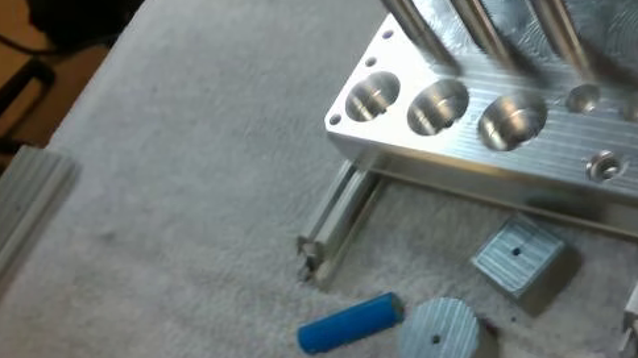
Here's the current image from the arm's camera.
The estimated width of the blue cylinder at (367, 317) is 0.019 meters.
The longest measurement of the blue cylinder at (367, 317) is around 0.067 meters.
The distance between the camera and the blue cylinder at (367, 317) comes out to 0.472 meters.
